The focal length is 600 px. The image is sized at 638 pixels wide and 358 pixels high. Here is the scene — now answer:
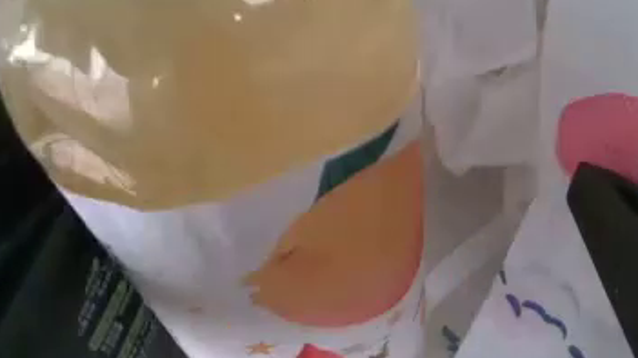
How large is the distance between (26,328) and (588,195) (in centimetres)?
10.2

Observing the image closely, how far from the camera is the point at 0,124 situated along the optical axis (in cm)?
10.8

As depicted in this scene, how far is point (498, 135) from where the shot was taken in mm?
211

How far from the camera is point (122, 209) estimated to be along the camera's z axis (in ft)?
0.26

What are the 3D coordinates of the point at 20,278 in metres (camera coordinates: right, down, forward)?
(-0.046, 0.015, 0.089)

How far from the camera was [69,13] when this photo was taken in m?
0.07

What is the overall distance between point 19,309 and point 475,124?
17.2cm

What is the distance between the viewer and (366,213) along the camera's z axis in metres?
0.09

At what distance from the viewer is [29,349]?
81 millimetres

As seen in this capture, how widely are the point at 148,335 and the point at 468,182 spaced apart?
0.403 feet

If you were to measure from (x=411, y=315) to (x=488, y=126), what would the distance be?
0.10 metres

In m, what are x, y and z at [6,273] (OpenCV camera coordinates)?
(-0.048, 0.014, 0.088)

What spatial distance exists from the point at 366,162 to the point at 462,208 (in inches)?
5.21

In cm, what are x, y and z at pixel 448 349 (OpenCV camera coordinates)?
(3.9, 5.2, 18.0)

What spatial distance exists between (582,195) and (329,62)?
0.225 ft

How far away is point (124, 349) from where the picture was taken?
145 mm

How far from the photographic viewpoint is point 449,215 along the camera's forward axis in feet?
0.69

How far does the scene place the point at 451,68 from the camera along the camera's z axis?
0.23 meters
